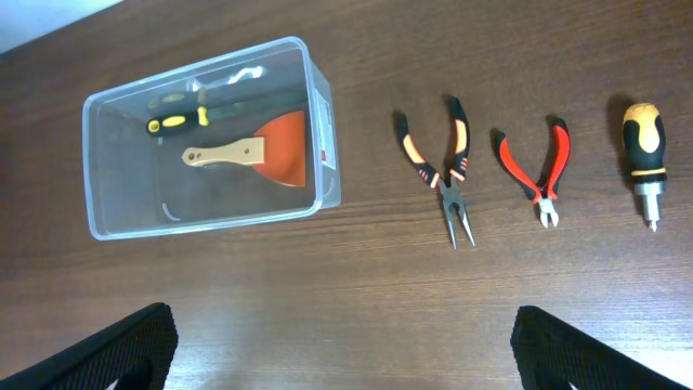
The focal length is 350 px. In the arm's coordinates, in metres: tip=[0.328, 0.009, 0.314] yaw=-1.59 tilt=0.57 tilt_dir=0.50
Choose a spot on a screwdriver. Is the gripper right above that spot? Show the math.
Screwdriver: at (643, 128)
Where the gripper would land: (429, 241)
Error right in the image ~ 0.195 m
Error up in the image ~ 0.111 m
Image right, in the arm's axes = (cos(yaw), sin(yaw)) = (cos(-1.59), sin(-1.59)) = (-0.019, -1.000)
Image up, in the arm's axes = (-sin(yaw), cos(yaw)) = (1.000, -0.019)
Move = error right * image right + error up * image up = 0.195 * (-0.019, -1.000) + 0.111 * (1.000, -0.019) = (0.107, -0.197) m
Target = tip + move = (0.328, 0.009) + (0.107, -0.197) = (0.435, -0.188) m
Length of the move = sqrt(0.107**2 + (-0.197)**2) = 0.224 m
Lined up (within 0.02 m)? 0.224 >= 0.02, so no
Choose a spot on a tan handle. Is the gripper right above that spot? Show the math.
Tan handle: at (244, 152)
Where the gripper would land: (429, 241)
Error right in the image ~ -0.235 m
Error up in the image ~ 0.112 m
Image right, in the arm's axes = (cos(yaw), sin(yaw)) = (cos(-1.59), sin(-1.59)) = (-0.019, -1.000)
Image up, in the arm's axes = (-sin(yaw), cos(yaw)) = (1.000, -0.019)
Move = error right * image right + error up * image up = -0.235 * (-0.019, -1.000) + 0.112 * (1.000, -0.019) = (0.116, 0.233) m
Target = tip + move = (0.328, 0.009) + (0.116, 0.233) = (0.444, 0.242) m
Length of the move = sqrt(0.116**2 + 0.233**2) = 0.260 m
Lined up (within 0.02 m)? 0.260 >= 0.02, so no
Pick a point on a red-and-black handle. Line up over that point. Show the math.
Red-and-black handle: at (427, 171)
Where the gripper would land: (429, 241)
Error right in the image ~ -0.001 m
Error up in the image ~ 0.078 m
Image right, in the arm's axes = (cos(yaw), sin(yaw)) = (cos(-1.59), sin(-1.59)) = (-0.019, -1.000)
Image up, in the arm's axes = (-sin(yaw), cos(yaw)) = (1.000, -0.019)
Move = error right * image right + error up * image up = -0.001 * (-0.019, -1.000) + 0.078 * (1.000, -0.019) = (0.078, 0.000) m
Target = tip + move = (0.328, 0.009) + (0.078, 0.000) = (0.406, 0.009) m
Length of the move = sqrt(0.078**2 + 0.000**2) = 0.078 m
Lined up to begin with (within 0.02 m)? 0.078 >= 0.02, so no
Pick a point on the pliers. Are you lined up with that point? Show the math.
Pliers: at (453, 200)
Where the gripper would land: (429, 241)
Error right in the image ~ 0.026 m
Error up in the image ~ 0.046 m
Image right, in the arm's axes = (cos(yaw), sin(yaw)) = (cos(-1.59), sin(-1.59)) = (-0.019, -1.000)
Image up, in the arm's axes = (-sin(yaw), cos(yaw)) = (1.000, -0.019)
Move = error right * image right + error up * image up = 0.026 * (-0.019, -1.000) + 0.046 * (1.000, -0.019) = (0.046, -0.027) m
Target = tip + move = (0.328, 0.009) + (0.046, -0.027) = (0.374, -0.018) m
Length of the move = sqrt(0.046**2 + (-0.027)**2) = 0.053 m
Lined up (within 0.02 m)? 0.053 >= 0.02, so no
